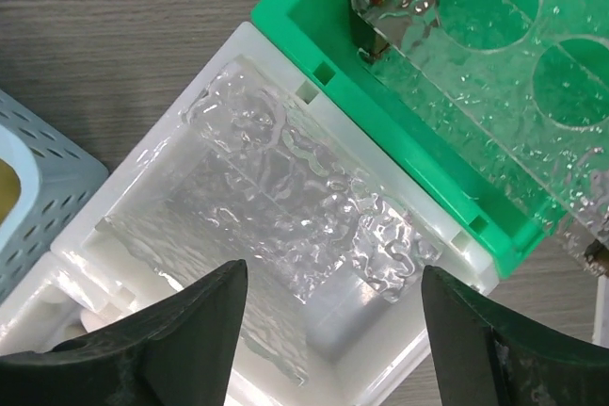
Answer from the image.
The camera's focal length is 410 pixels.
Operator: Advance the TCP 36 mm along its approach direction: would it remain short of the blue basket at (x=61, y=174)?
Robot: yes
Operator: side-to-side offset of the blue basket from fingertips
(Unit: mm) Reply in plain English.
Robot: 119 mm to the left or so.
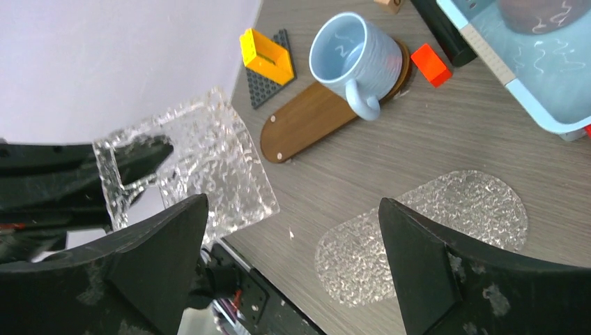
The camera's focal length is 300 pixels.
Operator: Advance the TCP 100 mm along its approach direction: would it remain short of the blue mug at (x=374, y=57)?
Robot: yes
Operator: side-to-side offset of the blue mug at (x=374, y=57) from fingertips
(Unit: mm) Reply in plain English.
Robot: 96 mm to the right or so.
